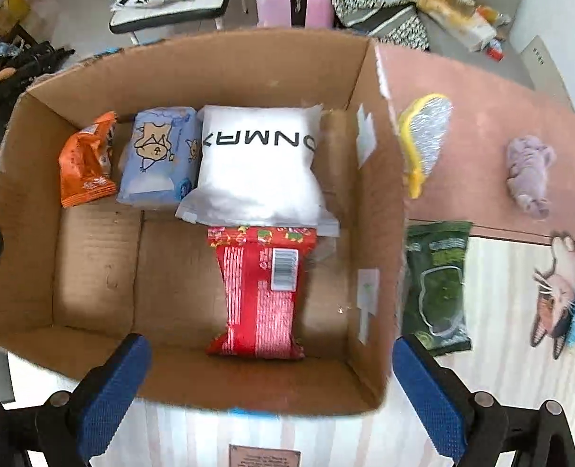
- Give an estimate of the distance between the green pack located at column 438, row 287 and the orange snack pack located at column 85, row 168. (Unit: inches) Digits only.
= 13.6
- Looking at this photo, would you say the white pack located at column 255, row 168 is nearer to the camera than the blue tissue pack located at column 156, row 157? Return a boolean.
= True
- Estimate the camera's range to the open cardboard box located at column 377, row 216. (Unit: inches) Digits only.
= 7.6
